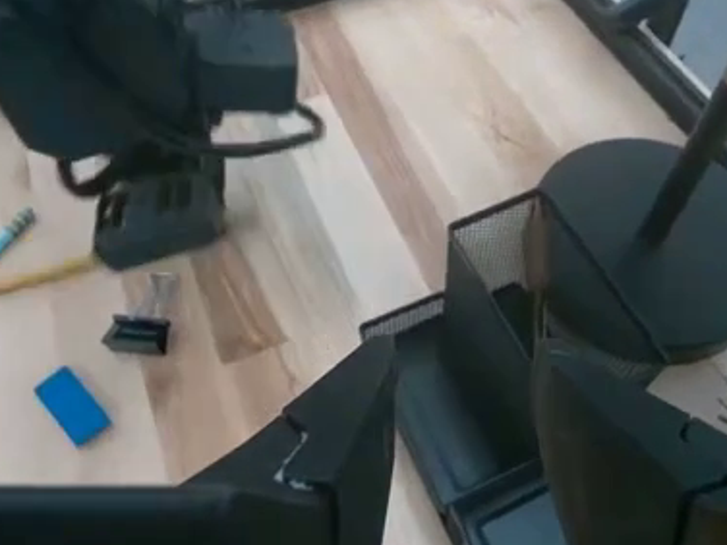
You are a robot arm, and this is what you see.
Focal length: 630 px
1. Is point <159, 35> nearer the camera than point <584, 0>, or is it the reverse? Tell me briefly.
Should be point <159, 35>.
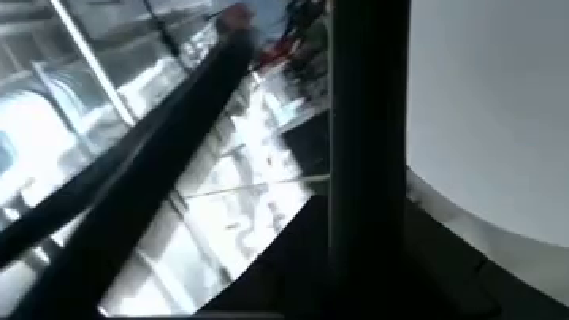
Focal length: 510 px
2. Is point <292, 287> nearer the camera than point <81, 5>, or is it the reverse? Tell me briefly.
Should be point <292, 287>.
